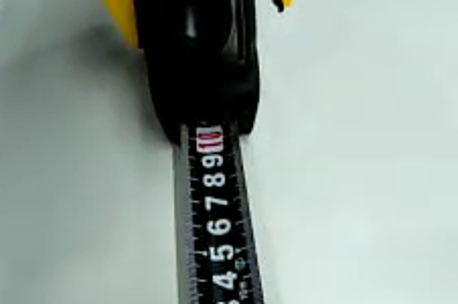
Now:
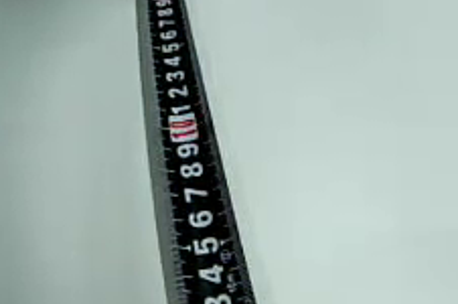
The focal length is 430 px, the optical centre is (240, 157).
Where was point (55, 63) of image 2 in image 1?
out of view
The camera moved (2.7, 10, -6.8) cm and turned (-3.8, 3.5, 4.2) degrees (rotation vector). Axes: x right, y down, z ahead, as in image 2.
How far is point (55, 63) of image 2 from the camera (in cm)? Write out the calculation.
Same point in image 1: out of view, so can't triangulate
Estimated depth ~ 20.3 cm
